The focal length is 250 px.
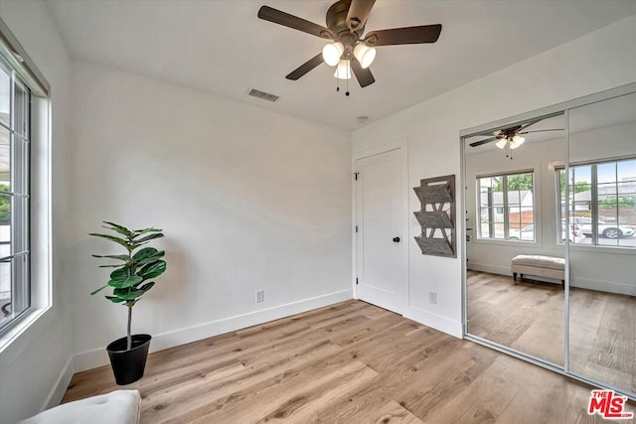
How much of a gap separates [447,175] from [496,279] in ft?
4.59

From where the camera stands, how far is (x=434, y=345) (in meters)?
2.54

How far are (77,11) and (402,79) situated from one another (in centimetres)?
261

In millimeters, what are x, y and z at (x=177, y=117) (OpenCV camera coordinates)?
(-1462, -981, 2639)

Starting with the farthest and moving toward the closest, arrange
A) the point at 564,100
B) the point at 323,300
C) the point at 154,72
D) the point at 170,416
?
the point at 323,300 → the point at 154,72 → the point at 564,100 → the point at 170,416

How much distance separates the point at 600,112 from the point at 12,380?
4005mm

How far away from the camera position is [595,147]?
6.43ft

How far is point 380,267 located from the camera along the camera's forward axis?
3611mm

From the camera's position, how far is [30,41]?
57.6 inches

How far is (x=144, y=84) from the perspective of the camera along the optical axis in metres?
2.47

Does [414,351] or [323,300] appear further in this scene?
[323,300]

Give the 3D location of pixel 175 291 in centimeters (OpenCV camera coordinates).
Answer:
(-144, 80, 257)

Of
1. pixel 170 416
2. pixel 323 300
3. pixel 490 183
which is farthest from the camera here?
pixel 323 300

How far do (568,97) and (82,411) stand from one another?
368cm

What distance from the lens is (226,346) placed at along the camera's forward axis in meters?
2.58

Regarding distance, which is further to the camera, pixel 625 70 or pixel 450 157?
pixel 450 157

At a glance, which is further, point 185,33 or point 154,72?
point 154,72

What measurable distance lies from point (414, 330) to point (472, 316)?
73 cm

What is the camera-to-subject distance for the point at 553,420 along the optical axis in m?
1.59

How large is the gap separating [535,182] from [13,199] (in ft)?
13.4

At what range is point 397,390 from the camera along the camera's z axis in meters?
1.89

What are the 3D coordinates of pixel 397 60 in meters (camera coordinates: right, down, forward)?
(0.69, -1.33, 2.22)

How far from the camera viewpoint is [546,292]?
2.59m
